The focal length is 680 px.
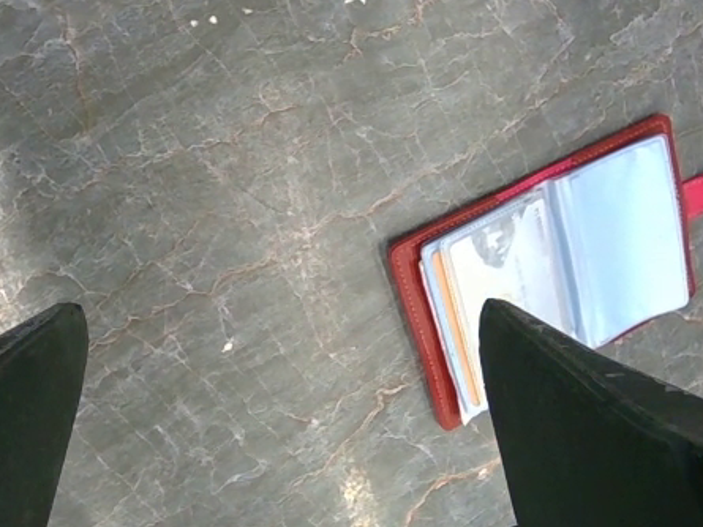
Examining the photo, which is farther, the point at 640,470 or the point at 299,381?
the point at 299,381

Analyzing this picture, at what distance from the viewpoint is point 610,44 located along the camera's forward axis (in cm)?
32.0

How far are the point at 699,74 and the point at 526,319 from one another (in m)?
0.275

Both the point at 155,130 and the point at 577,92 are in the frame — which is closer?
the point at 155,130

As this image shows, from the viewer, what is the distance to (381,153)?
290 millimetres

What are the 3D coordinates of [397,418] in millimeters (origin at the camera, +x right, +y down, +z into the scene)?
(21, 74, 335)

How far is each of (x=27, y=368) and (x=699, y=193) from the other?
13.77 inches

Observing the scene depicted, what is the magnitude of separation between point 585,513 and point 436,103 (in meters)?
0.218

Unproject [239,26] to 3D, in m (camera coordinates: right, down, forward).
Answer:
(-0.042, -0.090, 0.250)

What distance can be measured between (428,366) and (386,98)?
4.94 inches

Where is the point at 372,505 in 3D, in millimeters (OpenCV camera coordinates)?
(9, 119, 345)

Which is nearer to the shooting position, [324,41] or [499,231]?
[324,41]

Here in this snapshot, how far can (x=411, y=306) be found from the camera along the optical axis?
1.019ft

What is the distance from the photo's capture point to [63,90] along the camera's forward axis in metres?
0.232

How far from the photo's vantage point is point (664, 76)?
13.32 inches

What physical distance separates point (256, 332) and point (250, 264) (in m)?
0.031

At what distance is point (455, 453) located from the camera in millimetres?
356

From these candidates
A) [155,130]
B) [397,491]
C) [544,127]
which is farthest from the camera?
[397,491]

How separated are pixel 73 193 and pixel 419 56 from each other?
150 mm

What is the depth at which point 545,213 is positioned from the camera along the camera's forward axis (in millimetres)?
323

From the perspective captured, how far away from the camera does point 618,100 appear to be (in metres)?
0.331

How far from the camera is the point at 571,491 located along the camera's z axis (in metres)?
0.107

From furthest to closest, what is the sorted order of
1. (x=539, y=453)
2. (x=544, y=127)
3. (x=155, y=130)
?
1. (x=544, y=127)
2. (x=155, y=130)
3. (x=539, y=453)
